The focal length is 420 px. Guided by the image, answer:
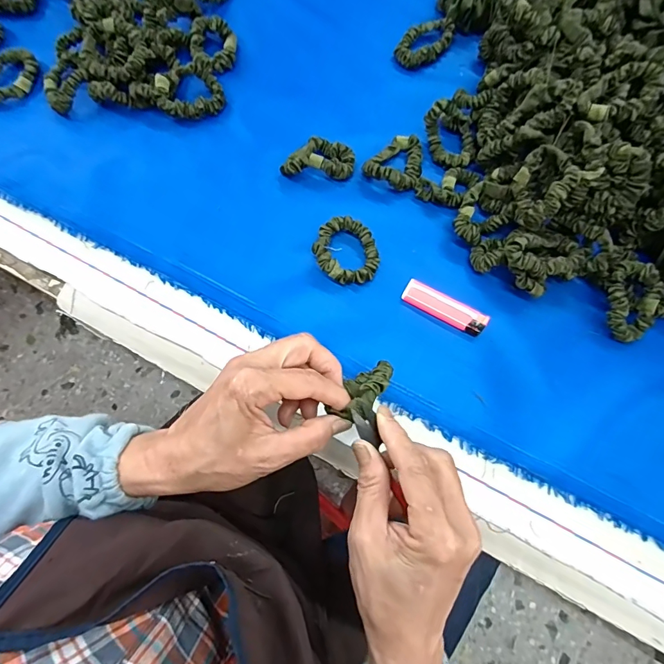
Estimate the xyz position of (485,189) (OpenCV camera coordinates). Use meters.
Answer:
(0.153, -0.142, 0.417)

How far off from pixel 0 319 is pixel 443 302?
1361mm

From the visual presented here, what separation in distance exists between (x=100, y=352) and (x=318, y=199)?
3.278ft

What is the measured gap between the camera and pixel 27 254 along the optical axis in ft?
1.29

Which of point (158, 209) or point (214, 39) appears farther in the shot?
point (214, 39)

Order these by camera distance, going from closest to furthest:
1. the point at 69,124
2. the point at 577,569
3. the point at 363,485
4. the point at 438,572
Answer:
the point at 438,572
the point at 363,485
the point at 577,569
the point at 69,124

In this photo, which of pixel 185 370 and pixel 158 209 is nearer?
pixel 185 370

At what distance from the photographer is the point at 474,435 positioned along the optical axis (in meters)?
0.36

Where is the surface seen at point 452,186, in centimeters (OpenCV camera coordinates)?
(12.1, -14.6, 42.0)

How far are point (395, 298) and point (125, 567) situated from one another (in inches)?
11.61

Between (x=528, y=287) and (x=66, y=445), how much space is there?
0.39m

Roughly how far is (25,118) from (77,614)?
1.675ft

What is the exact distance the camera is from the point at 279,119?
0.48m

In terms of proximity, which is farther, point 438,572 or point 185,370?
point 185,370

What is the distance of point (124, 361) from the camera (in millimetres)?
1173

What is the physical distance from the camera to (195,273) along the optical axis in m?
0.41

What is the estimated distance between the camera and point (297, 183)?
0.45 metres

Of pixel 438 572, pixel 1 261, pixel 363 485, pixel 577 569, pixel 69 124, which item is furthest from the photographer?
pixel 69 124

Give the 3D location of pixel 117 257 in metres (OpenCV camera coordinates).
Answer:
(-0.206, -0.072, 0.400)

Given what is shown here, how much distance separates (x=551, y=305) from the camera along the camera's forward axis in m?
0.40

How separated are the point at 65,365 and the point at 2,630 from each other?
1.16m

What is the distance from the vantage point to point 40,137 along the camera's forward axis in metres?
0.46

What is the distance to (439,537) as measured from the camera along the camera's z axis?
0.22 meters
